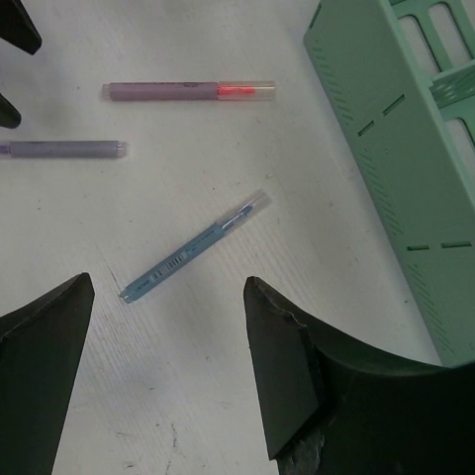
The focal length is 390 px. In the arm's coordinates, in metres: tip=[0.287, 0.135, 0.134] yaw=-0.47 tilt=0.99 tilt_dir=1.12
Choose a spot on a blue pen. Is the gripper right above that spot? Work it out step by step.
Blue pen: at (193, 247)
Where the gripper would land: (179, 285)
Gap right in the picture ≈ 0.010 m
Gap up in the picture ≈ 0.025 m
Picture right, in the arm's axes = (cos(yaw), sin(yaw)) = (cos(-0.47), sin(-0.47)) = (0.892, -0.453)
Picture up, in the arm's axes = (-sin(yaw), cos(yaw)) = (0.453, 0.892)
Move = gap right · picture right + gap up · picture up = 0.010 · (0.892, -0.453) + 0.025 · (0.453, 0.892) = (0.020, 0.018) m
New position = tip + move = (0.287, 0.135) + (0.020, 0.018) = (0.307, 0.153) m
Length of the move = √(0.020² + 0.018²) = 0.027 m
Lined up (within 0.02 m)? 0.027 ≥ 0.02, so no
